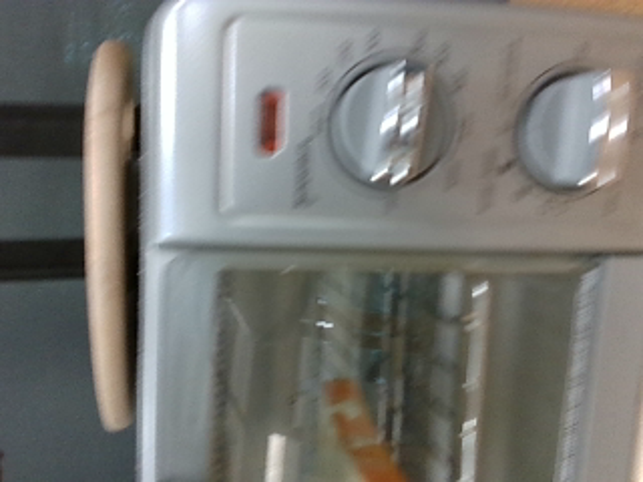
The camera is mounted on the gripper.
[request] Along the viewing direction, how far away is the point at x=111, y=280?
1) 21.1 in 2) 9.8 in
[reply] 2)
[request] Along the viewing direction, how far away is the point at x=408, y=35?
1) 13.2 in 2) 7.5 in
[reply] 2)
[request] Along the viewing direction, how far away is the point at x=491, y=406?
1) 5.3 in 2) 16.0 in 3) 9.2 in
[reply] 3)
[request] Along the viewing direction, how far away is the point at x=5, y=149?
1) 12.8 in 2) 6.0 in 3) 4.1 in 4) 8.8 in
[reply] 1)
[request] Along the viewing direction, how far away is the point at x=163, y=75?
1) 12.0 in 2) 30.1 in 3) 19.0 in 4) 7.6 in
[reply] 4)
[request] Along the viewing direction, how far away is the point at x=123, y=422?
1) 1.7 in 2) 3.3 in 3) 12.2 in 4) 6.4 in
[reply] 3)
